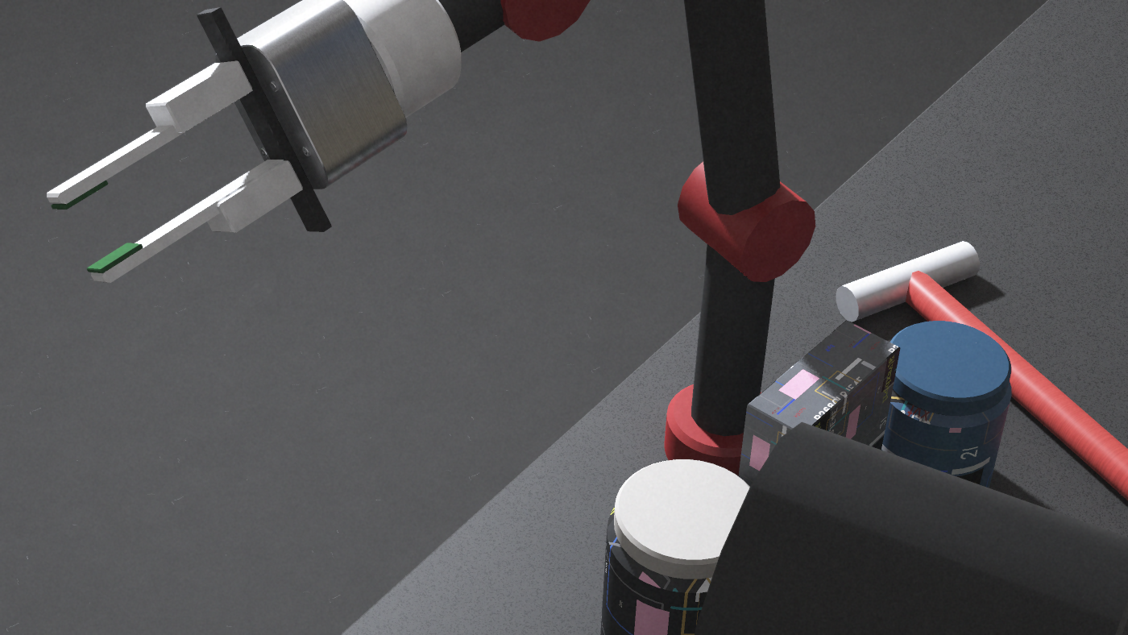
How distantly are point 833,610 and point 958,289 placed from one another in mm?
852

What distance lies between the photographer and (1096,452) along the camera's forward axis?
48.00 inches

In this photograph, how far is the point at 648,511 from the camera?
1030 mm

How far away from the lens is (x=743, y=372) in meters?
1.167

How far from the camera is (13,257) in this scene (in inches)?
103.28

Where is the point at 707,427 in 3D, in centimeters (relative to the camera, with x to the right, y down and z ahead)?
(9.1, 7.0, 120.1)

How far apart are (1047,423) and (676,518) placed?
34.5cm

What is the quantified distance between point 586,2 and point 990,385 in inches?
14.20

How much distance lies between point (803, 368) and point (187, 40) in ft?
7.224

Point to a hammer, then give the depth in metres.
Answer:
[1026, 380], 1.267 metres

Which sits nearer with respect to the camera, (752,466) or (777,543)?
(777,543)

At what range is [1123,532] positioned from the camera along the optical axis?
1.193 metres

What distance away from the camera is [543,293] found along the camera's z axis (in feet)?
8.513

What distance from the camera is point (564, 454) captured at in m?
1.233

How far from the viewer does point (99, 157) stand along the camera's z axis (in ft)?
9.228

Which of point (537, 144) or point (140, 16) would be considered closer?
point (537, 144)

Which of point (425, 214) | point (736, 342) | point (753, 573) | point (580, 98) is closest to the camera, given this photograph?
point (753, 573)

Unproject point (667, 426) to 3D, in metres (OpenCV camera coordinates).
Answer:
(0.067, 0.070, 1.217)
